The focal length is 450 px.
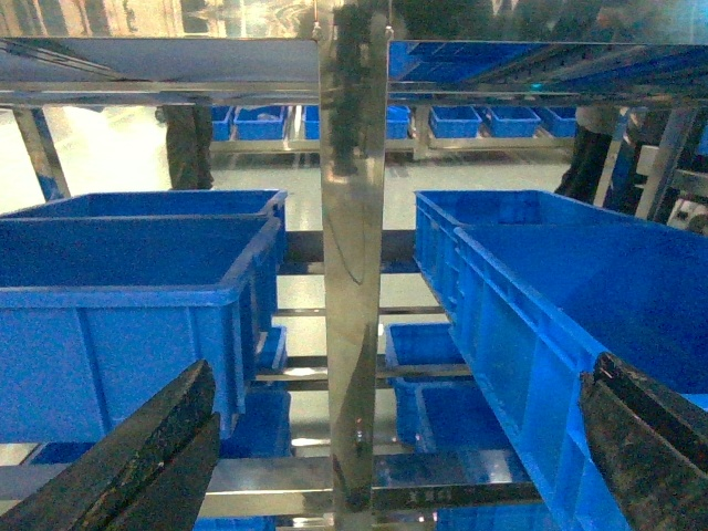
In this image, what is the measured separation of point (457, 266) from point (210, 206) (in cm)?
59.9

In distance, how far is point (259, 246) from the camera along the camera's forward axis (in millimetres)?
560

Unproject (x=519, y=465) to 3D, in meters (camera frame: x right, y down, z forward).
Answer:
(0.159, 0.194, 0.458)

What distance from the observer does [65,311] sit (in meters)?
0.403

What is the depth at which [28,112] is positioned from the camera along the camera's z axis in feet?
3.019

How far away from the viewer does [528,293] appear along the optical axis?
0.405 m

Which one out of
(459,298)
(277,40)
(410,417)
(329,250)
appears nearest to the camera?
(277,40)

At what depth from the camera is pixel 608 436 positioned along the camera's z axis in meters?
0.092

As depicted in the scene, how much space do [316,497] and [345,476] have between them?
0.165ft

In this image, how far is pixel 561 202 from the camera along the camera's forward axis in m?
0.998

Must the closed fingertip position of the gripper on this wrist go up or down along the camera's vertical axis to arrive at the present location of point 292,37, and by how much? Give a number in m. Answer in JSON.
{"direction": "up", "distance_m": 0.149}

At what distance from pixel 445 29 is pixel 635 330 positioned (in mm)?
633

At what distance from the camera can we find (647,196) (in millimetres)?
1057

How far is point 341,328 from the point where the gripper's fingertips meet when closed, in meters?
0.225

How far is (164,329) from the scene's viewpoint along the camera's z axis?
0.415 m

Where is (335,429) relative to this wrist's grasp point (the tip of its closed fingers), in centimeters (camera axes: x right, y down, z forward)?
(-3.3, 10.7, 28.0)

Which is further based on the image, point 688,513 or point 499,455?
point 499,455

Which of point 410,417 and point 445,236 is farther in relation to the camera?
point 410,417

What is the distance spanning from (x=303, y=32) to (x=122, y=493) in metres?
0.229

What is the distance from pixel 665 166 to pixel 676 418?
3.808ft

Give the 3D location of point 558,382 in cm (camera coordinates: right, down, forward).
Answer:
(16.0, 8.7, 36.9)

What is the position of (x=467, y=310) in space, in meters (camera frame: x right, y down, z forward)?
(0.141, 0.046, 0.615)

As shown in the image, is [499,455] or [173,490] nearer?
[173,490]

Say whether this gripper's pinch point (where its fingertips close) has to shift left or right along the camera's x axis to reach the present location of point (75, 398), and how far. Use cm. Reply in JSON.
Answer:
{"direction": "left", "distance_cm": 29.3}

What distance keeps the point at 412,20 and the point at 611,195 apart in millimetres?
1018

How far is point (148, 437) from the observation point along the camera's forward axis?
0.253 feet

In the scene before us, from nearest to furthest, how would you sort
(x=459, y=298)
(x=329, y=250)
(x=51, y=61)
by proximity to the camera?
(x=329, y=250), (x=51, y=61), (x=459, y=298)
